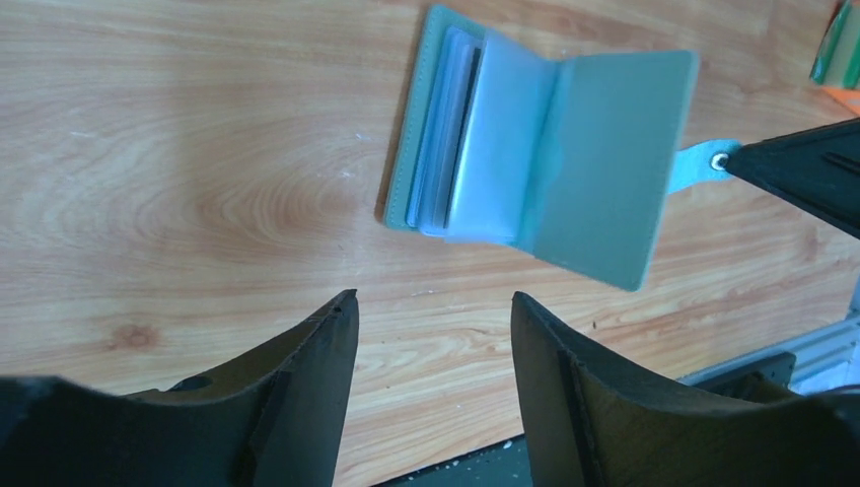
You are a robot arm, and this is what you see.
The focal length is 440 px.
- Would you say the card holder @ column 539, row 154 is less than 2 inches from the gripper's fingertips? Return a boolean.
- false
